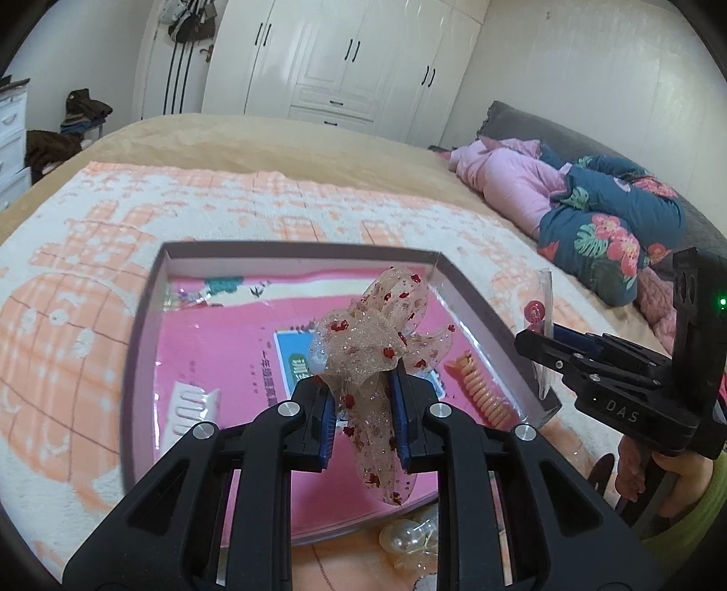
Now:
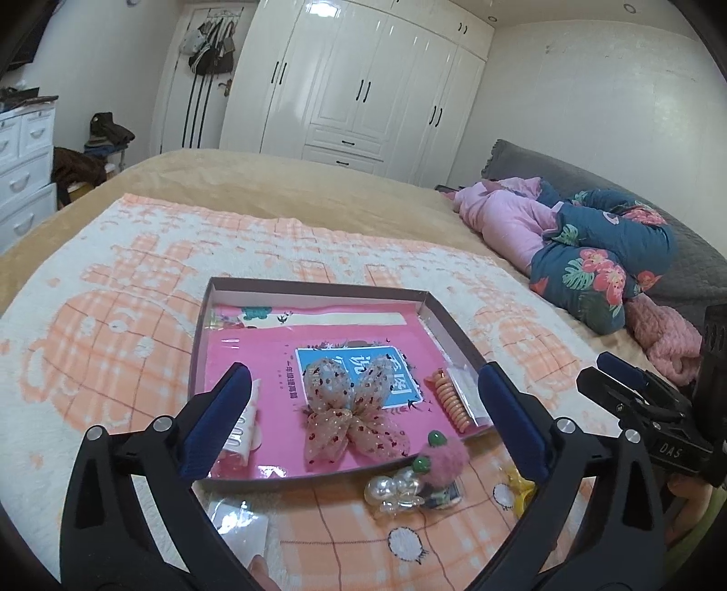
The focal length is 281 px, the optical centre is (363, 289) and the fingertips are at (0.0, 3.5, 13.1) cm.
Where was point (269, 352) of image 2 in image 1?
[239, 339]
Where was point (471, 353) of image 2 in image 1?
[497, 328]
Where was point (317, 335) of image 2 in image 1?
[303, 312]
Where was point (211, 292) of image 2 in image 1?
[165, 260]
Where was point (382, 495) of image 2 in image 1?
[405, 544]
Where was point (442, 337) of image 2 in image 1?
[460, 307]
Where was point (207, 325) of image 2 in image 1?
[159, 305]
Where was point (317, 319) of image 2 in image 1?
[303, 290]
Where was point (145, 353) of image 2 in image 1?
[84, 350]
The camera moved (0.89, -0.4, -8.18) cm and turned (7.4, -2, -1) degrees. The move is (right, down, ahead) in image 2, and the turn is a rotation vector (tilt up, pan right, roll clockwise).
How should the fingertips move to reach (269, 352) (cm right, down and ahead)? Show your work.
Match in image 1: (239, 339)
Lens distortion: too large to triangulate
Depth: about 27.3 cm
Right of the camera: about -9.6 cm
Down from the camera: about 6.5 cm
From the fingertips = (right, down, depth) - fingertips = (-9.6, 6.5, 27.3) - (0.0, 3.5, 13.1) = (-9.6, 3.0, 14.2) cm
Between the fingers? no
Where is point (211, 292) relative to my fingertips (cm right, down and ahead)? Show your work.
Match in image 1: (165, 260)
Lens distortion: too large to triangulate
Depth: about 28.6 cm
Right of the camera: about -17.2 cm
Down from the camera: about 0.3 cm
From the fingertips = (right, down, depth) - fingertips = (-17.2, 0.3, 28.6) - (0.0, 3.5, 13.1) = (-17.2, -3.2, 15.5) cm
Between the fingers? no
